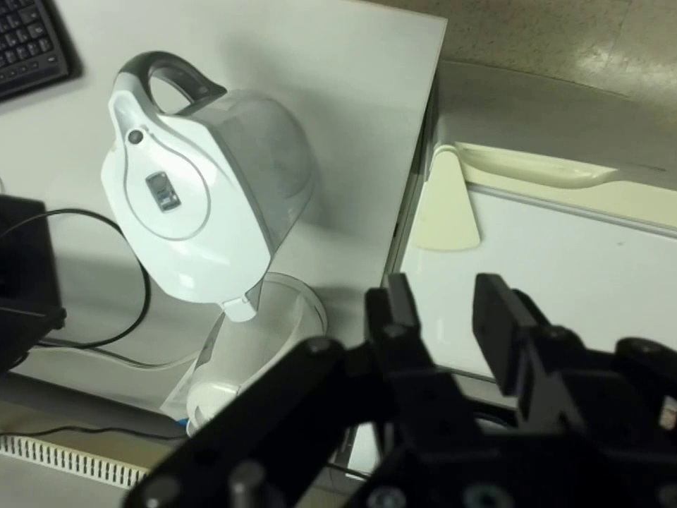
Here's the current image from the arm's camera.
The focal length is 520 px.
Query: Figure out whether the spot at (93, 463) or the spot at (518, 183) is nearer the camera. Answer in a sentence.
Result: Of the spot at (518, 183) and the spot at (93, 463), the shallower in depth is the spot at (518, 183).
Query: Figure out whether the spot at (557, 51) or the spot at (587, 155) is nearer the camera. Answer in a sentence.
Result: Of the spot at (587, 155) and the spot at (557, 51), the shallower in depth is the spot at (587, 155).
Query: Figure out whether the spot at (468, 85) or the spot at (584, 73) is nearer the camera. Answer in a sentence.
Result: Of the spot at (584, 73) and the spot at (468, 85), the shallower in depth is the spot at (468, 85).
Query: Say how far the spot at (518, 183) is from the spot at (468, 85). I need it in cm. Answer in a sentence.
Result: The estimated distance from the spot at (468, 85) to the spot at (518, 183) is 47.9cm.
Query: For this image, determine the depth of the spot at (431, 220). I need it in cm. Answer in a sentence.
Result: Relative to the camera, the spot at (431, 220) sits at a depth of 56.5cm.
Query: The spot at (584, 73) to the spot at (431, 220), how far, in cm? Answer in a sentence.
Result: The distance of the spot at (584, 73) from the spot at (431, 220) is about 93.9cm.
